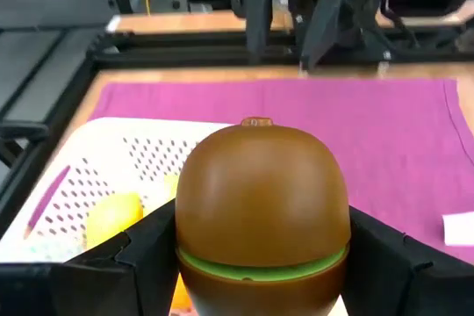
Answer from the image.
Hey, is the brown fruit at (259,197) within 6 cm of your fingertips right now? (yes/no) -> yes
